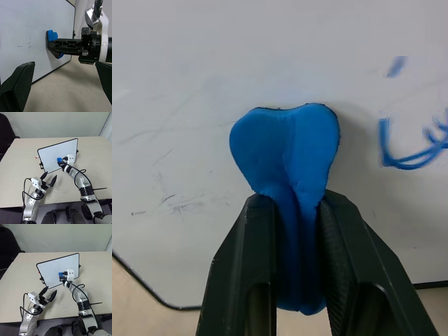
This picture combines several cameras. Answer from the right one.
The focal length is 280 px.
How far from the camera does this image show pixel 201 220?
0.130m

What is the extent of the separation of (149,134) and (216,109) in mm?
30

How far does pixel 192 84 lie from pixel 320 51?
0.144ft

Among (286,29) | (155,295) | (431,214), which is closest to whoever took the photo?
(286,29)

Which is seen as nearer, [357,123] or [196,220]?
[357,123]

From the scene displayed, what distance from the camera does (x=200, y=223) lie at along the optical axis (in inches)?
5.18

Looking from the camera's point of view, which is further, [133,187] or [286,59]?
[133,187]

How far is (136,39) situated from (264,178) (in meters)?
0.061

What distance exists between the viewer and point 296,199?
8.6 centimetres

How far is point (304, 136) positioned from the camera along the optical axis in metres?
0.086

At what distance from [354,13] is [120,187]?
11.6 centimetres

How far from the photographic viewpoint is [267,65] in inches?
3.50

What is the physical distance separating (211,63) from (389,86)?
0.058 metres

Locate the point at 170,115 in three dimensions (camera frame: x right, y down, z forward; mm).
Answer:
(-41, -20, 100)

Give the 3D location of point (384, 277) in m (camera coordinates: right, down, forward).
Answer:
(0.023, 0.024, 0.062)

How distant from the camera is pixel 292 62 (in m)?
0.088

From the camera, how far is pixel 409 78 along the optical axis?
88mm

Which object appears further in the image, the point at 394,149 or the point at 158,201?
the point at 158,201

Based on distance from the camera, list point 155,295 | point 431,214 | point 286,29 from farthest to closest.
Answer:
point 155,295 > point 431,214 > point 286,29

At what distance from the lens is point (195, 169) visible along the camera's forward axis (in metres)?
0.113

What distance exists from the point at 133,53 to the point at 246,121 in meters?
0.045

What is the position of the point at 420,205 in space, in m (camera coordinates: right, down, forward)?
(0.055, 0.015, 0.112)

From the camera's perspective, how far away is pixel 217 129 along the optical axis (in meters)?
0.103
